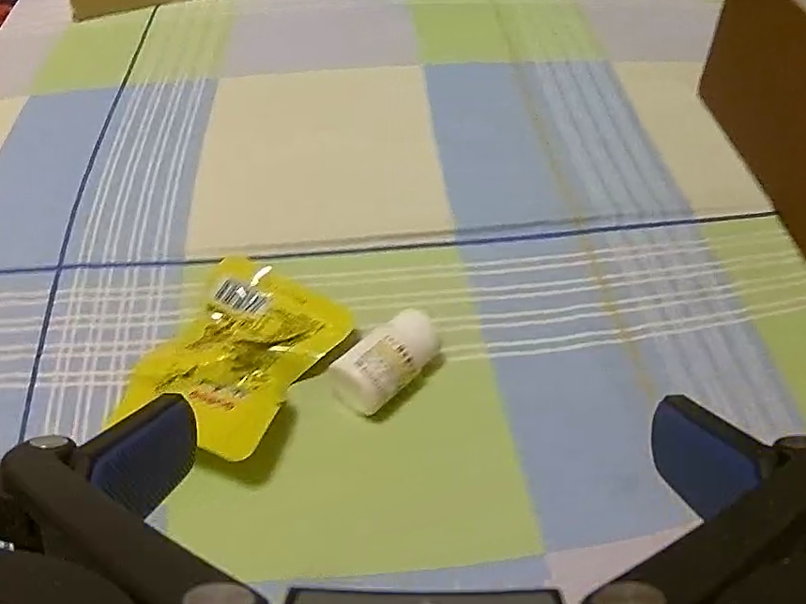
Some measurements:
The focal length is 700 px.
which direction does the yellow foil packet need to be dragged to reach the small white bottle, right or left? Right
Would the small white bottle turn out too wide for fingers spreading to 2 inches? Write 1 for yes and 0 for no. 0
